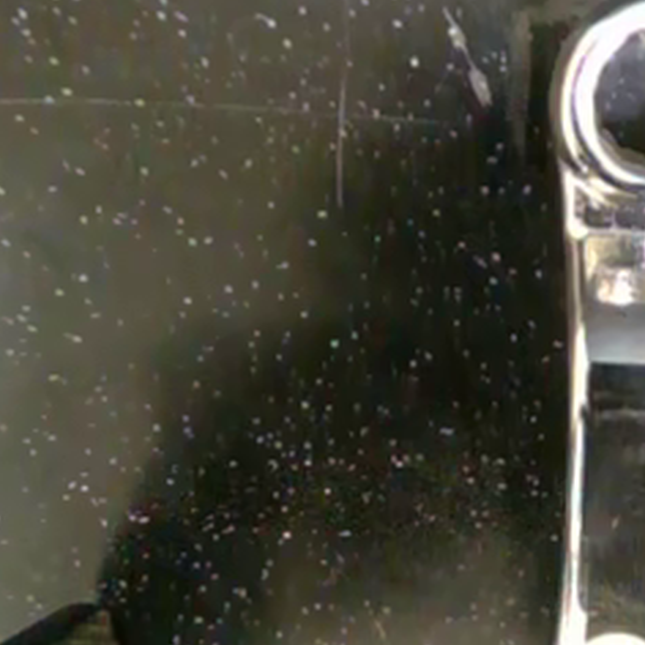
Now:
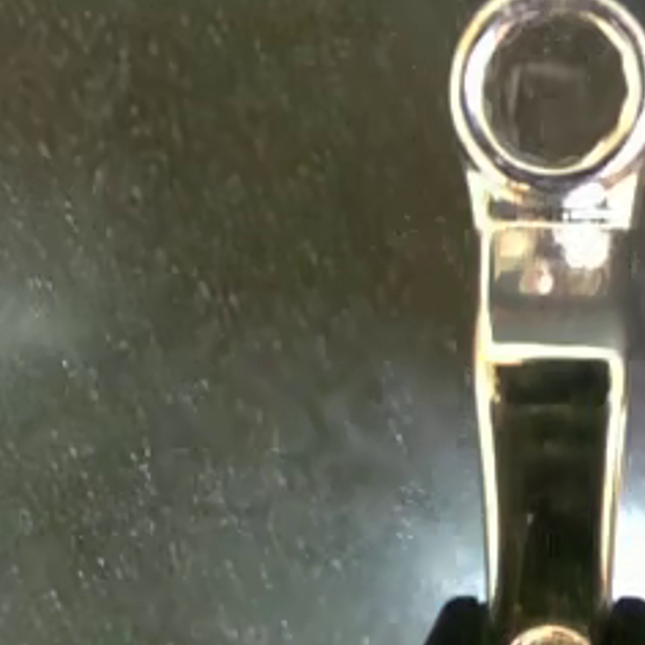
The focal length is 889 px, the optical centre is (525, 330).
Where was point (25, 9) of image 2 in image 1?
out of view
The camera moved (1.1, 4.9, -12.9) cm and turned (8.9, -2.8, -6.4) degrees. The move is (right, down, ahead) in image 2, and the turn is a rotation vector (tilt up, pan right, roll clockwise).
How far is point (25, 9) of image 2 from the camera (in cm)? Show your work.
Match in image 1: out of view, so can't triangulate
Depth ≈ 22.6 cm
